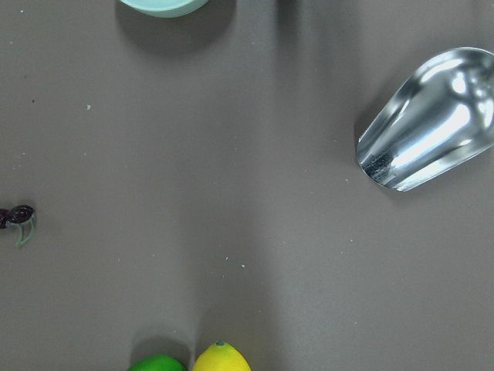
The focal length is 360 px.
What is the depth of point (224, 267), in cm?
38.7
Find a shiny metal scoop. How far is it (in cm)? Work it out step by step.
Pixel: (434, 124)
Endpoints: (409, 78), (457, 165)
Apparent size = sqrt((457 - 409)^2 + (165 - 78)^2) = 99 px
True size: about 9.4 cm
Depth = focal length * true size / apparent size = 360 * 9.4 / 99 = 34.2 cm
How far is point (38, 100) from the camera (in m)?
0.41
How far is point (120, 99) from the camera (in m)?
0.40
